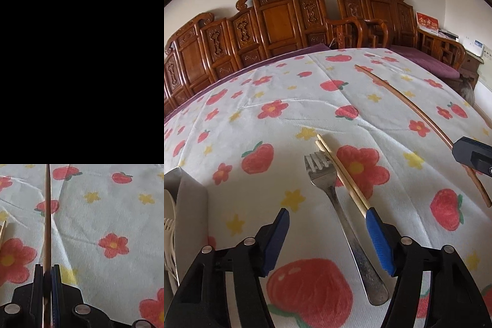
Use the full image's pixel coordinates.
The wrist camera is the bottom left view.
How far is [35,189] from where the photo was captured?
0.980ft

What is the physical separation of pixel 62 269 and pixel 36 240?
0.055m

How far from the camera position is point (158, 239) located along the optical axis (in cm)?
22.2

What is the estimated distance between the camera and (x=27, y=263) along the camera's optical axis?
0.209m

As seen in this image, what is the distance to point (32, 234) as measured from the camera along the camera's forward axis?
23.7cm

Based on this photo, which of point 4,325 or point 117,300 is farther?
point 117,300

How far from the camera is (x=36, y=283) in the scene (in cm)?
10.1

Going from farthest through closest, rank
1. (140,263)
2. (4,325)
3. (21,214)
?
(21,214), (140,263), (4,325)

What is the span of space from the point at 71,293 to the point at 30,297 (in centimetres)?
2.2

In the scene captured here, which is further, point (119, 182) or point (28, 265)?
point (119, 182)

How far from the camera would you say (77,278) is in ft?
0.643

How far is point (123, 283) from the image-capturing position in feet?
0.621

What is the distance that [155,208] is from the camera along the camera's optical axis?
0.255 meters

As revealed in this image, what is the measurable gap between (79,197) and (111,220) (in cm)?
6.4

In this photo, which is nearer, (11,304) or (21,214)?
(11,304)

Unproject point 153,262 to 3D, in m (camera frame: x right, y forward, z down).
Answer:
(0.078, 0.203, 0.019)

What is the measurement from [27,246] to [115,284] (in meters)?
0.112

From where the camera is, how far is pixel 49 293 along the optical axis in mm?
108

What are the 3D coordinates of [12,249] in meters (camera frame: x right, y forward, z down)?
(-0.083, 0.223, 0.005)

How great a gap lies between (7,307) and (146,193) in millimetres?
260

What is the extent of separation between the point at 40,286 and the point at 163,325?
0.127 m

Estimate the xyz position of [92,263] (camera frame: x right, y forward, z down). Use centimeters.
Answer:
(1.1, 20.6, 1.9)

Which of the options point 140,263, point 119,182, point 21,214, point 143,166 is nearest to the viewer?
point 140,263
